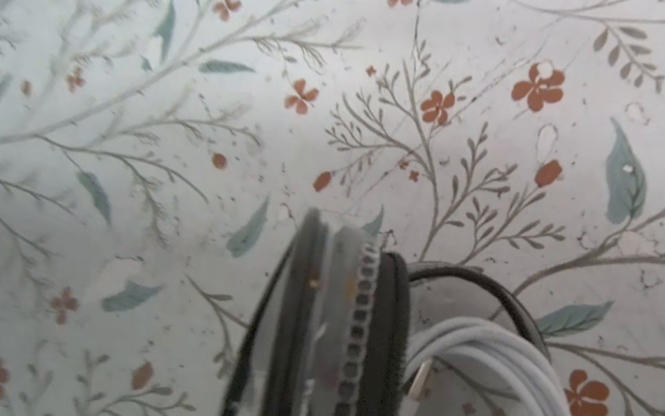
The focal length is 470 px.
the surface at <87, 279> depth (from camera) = 23cm
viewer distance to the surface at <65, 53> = 28cm
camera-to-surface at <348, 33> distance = 20cm
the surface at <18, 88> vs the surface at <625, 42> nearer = The surface at <625, 42>
